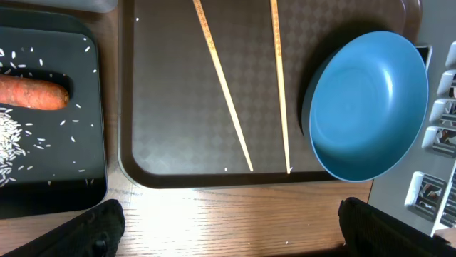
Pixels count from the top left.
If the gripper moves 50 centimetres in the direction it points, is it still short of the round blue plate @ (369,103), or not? no
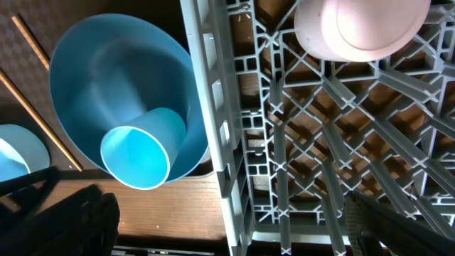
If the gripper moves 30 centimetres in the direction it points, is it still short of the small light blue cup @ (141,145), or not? no
